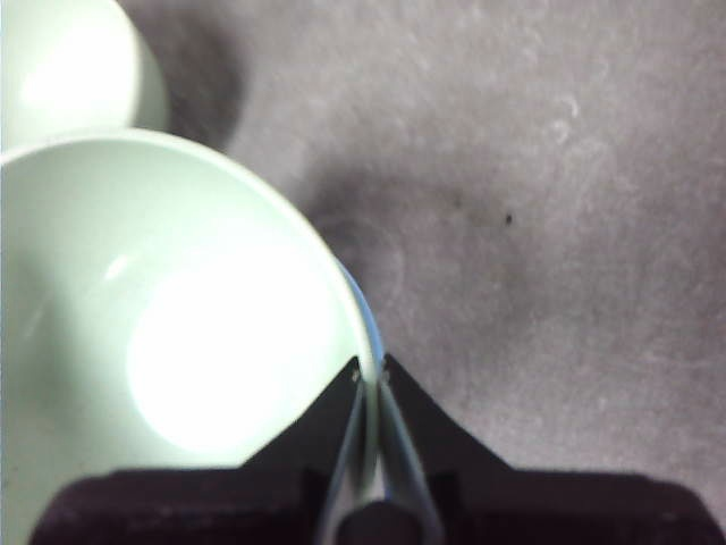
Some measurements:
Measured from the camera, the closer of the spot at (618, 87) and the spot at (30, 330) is the spot at (30, 330).
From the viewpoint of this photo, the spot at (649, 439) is 20.0 centimetres away.
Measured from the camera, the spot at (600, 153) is 22.4 centimetres away.
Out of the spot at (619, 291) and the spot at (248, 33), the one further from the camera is the spot at (248, 33).
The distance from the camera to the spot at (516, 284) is 22.4 centimetres.
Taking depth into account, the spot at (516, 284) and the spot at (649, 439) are 7.8 centimetres apart.
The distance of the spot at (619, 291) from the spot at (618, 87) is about 9.0 centimetres.
